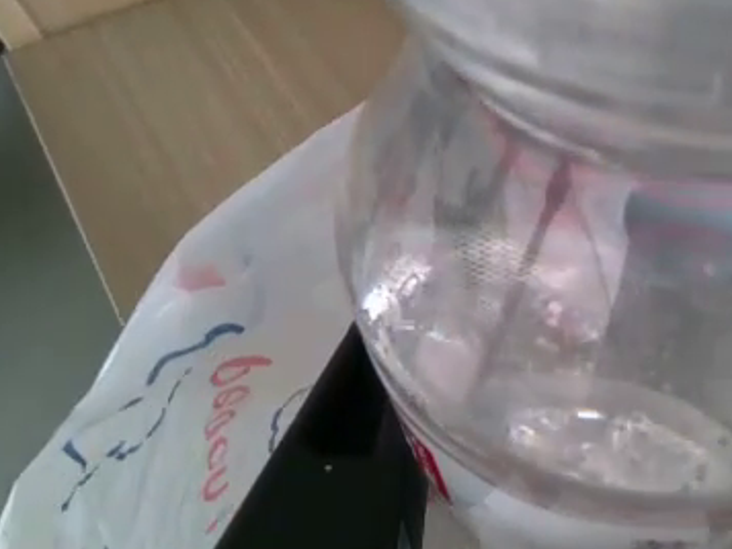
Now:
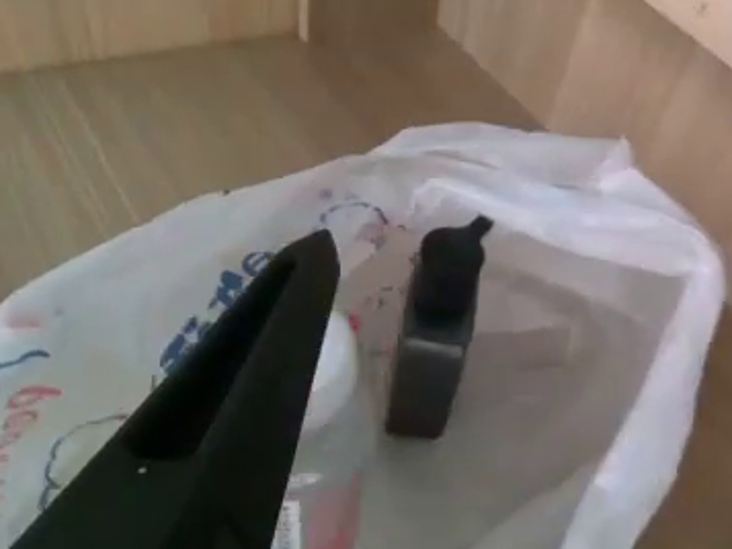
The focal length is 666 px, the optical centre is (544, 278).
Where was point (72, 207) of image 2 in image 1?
[249, 128]
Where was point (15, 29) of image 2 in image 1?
out of view
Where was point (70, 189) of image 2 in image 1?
[244, 108]
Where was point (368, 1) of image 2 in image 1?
out of view
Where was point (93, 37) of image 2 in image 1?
out of view
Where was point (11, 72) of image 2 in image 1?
out of view
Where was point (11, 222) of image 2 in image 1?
[191, 151]
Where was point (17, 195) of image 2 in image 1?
[193, 121]
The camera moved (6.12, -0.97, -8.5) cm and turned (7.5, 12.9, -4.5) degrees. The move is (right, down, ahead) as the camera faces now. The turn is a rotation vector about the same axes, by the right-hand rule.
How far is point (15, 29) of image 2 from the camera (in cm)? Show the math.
Same point in image 1: out of view, so can't triangulate
Estimated depth ≈ 48.1 cm
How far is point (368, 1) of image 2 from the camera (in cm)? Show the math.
Same point in image 1: out of view, so can't triangulate
Estimated depth ≈ 63.3 cm
